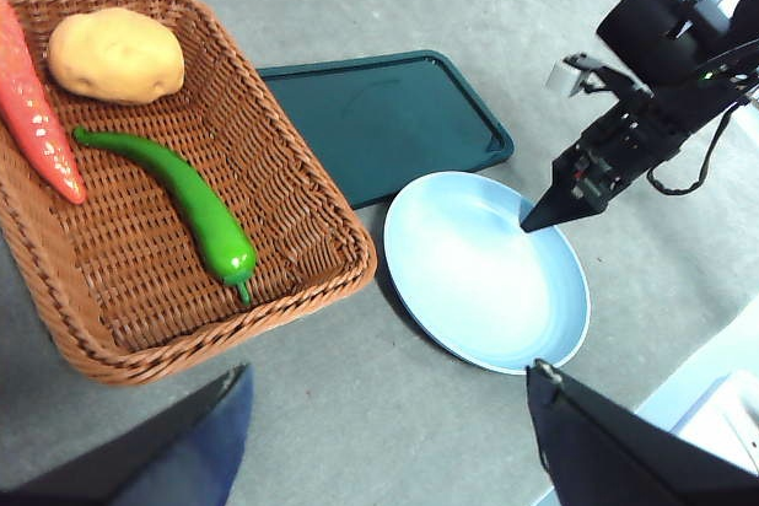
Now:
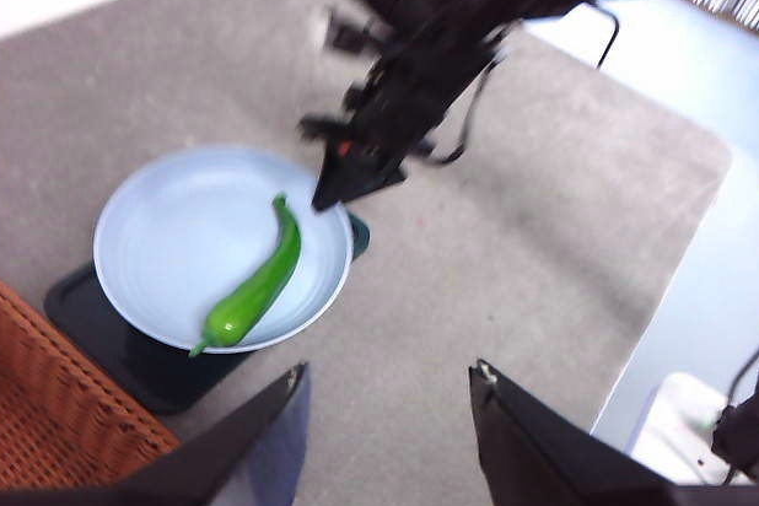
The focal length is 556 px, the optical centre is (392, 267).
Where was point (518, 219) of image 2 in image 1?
[638, 195]
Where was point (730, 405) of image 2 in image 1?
out of view
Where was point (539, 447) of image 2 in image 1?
on the gripper
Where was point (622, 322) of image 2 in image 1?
[708, 311]
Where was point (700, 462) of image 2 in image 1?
[753, 444]
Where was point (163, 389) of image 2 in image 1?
hidden
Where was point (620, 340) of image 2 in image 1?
[704, 325]
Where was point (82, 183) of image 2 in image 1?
[283, 4]
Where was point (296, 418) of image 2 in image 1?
on the gripper
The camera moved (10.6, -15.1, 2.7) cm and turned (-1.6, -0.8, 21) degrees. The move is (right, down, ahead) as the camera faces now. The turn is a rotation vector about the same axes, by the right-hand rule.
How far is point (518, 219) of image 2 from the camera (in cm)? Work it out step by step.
Match in image 1: (638, 195)
Lens distortion: small
Without the rotation = (638, 195) rotated by (1.6, 0.8, -21) degrees = (603, 93)
Shift in y = 93 − 219 = -126 px
Pixels from centre = 93 − 267 = -174 px
Depth = (focal length × move down − pixels from centre × move ahead) / shift = (556 × (-15.1) − (-174) × 2.7) / (-126) = (-8395.6 − (-469.8)) / (-126) = -7925.8 / (-126) = 62.9 cm
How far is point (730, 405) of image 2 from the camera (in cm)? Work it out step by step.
Match in image 1: out of view, so can't triangulate
Depth ≈ 50.7 cm
